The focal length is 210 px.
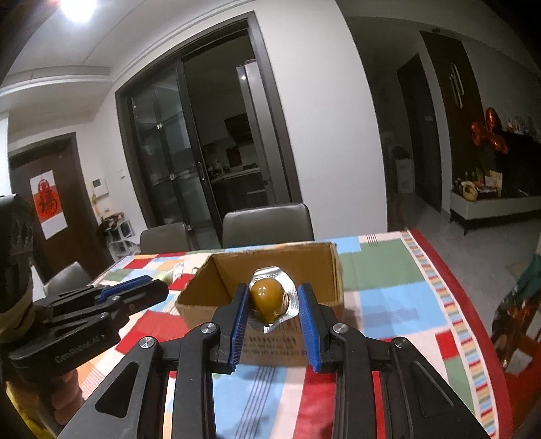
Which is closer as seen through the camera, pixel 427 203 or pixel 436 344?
pixel 436 344

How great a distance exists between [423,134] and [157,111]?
3214 millimetres

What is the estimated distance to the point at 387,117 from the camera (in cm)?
268.2

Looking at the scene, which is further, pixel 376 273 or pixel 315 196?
pixel 315 196

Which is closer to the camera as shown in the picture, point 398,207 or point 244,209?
point 244,209

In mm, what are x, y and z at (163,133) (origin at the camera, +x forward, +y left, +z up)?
(1519, 978, 880)

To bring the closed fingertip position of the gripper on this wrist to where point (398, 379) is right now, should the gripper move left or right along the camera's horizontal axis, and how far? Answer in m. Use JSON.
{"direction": "right", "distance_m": 0.040}

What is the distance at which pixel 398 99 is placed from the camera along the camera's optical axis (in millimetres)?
2385

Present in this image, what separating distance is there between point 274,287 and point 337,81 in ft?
4.533

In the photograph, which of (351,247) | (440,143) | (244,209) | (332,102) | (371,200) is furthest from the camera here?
(440,143)

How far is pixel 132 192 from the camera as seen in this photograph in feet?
5.631

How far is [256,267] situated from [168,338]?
274mm

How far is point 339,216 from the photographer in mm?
1398

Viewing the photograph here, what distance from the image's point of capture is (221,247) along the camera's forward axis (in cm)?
185.7

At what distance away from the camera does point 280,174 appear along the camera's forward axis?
4.897 feet

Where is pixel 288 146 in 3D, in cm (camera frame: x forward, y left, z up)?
(127.3, -10.0, 55.9)

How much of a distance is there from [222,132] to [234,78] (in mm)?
1026

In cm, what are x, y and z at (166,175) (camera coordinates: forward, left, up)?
(169.8, 98.9, 53.3)

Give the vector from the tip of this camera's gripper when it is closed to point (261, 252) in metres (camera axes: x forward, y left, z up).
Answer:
(0.234, 0.021, 0.001)

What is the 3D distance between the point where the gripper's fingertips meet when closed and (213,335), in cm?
6.4

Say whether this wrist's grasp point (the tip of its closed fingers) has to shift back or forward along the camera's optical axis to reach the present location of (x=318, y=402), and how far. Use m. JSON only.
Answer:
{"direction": "forward", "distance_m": 0.088}

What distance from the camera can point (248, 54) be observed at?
7.161 feet

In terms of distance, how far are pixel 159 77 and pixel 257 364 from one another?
7.078ft

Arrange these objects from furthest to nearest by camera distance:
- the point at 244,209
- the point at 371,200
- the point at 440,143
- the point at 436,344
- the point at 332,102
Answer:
the point at 440,143 → the point at 371,200 → the point at 332,102 → the point at 244,209 → the point at 436,344

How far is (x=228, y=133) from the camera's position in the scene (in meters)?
3.359

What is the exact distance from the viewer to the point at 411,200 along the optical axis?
8.770 ft

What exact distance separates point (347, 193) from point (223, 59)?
2.706 meters
